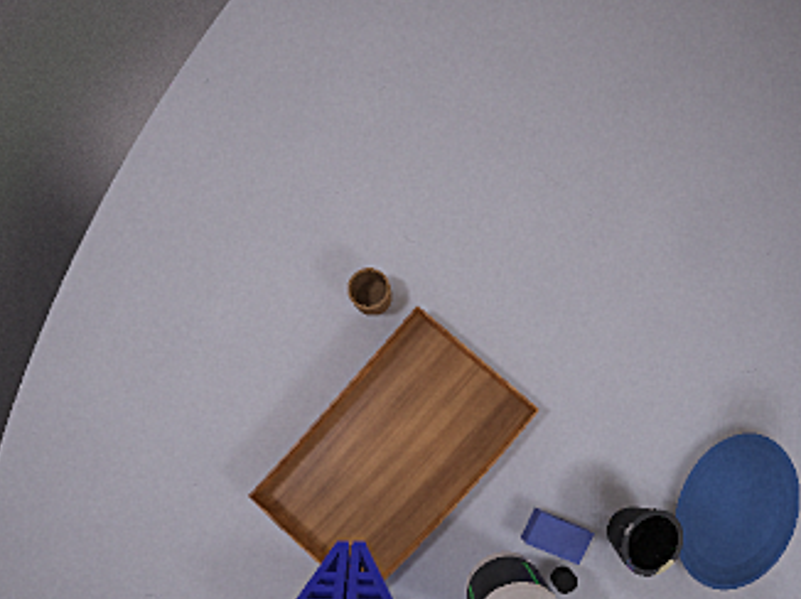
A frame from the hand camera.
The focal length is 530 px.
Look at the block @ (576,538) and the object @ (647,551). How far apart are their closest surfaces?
Approx. 0.014m

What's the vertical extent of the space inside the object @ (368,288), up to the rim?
Approx. 0.027m

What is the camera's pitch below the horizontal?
Approx. 77°

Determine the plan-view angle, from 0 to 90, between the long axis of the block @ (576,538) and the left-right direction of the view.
Approx. 25°

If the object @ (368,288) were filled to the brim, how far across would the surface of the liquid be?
Approx. 0.027m

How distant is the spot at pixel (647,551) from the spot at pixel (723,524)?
Approx. 0.085m

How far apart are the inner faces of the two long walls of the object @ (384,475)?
Approx. 0.114m

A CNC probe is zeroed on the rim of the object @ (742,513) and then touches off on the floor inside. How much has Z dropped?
Approx. 0.008m

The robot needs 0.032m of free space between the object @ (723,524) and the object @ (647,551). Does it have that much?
No

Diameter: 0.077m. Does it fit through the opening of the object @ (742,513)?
Yes

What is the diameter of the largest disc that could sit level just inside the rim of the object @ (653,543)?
Approx. 0.040m

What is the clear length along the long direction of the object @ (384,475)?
Approx. 0.188m

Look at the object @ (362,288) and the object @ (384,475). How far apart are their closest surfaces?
Approx. 0.020m

